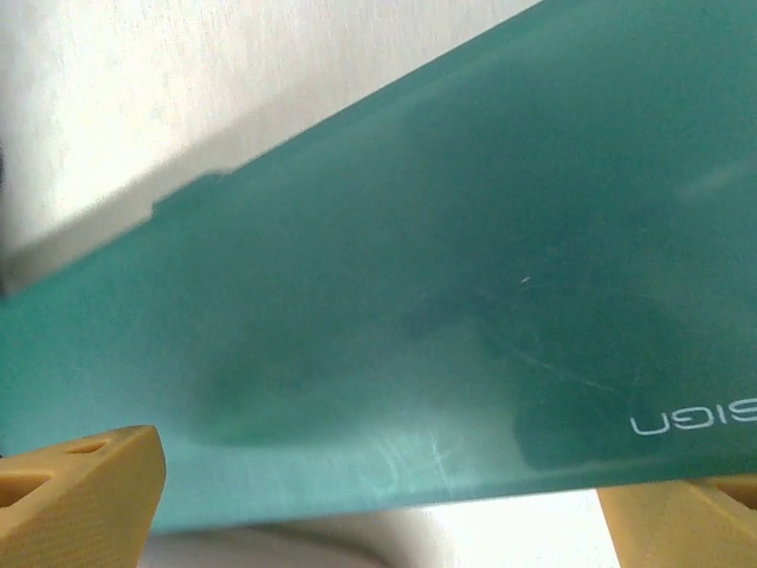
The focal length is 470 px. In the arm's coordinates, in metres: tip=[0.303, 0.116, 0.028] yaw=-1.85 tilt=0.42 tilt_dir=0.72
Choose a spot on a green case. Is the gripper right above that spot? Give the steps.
Green case: at (390, 308)
Spot straight below the gripper: (379, 449)
Gap right in the picture: about 0.003 m
Gap up in the picture: about 0.030 m
Picture right, in the arm's axes = (cos(yaw), sin(yaw)) = (cos(-1.85), sin(-1.85)) = (-0.276, -0.961)
Picture up, in the arm's axes = (-sin(yaw), cos(yaw)) = (0.961, -0.276)
Move = gap right * picture right + gap up * picture up = 0.003 * (-0.276, -0.961) + 0.030 * (0.961, -0.276) = (0.028, -0.011) m
Target = tip + move = (0.303, 0.116) + (0.028, -0.011) = (0.331, 0.105) m
Length of the move = sqrt(0.028^2 + (-0.011)^2) = 0.030 m
Lined up (within 0.02 m)? 0.030 >= 0.02, so no
